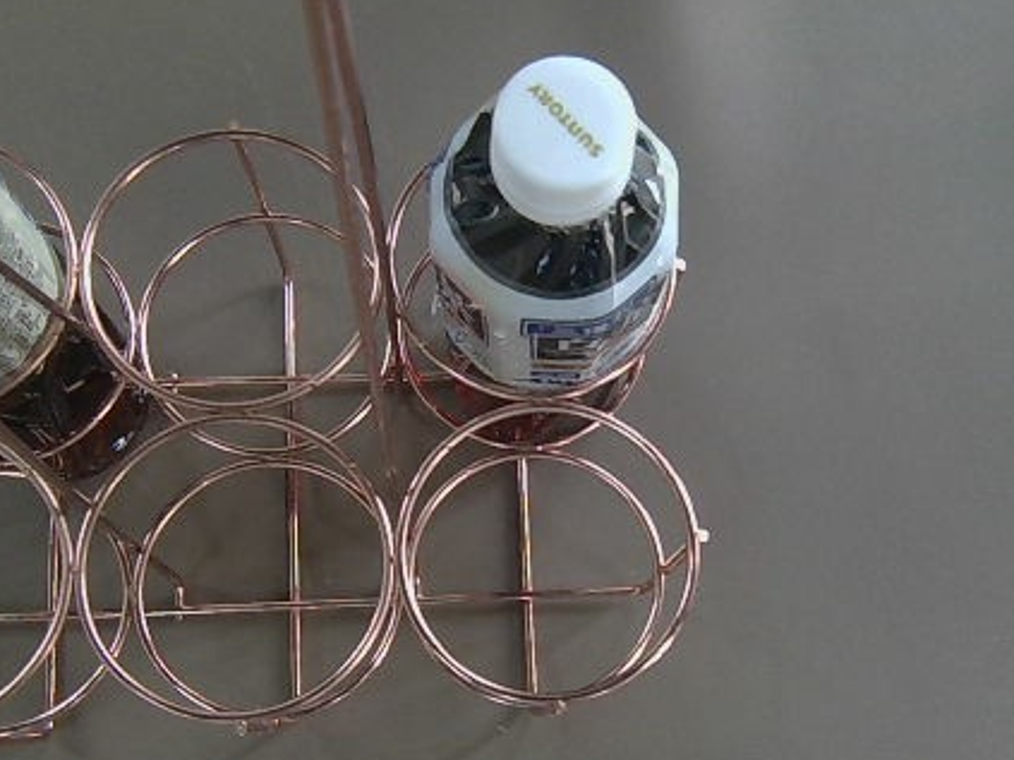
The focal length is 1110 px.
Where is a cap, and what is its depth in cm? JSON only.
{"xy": [564, 113], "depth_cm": 22.9}
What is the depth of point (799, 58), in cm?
47.7
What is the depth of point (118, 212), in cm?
43.9
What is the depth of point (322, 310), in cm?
43.9
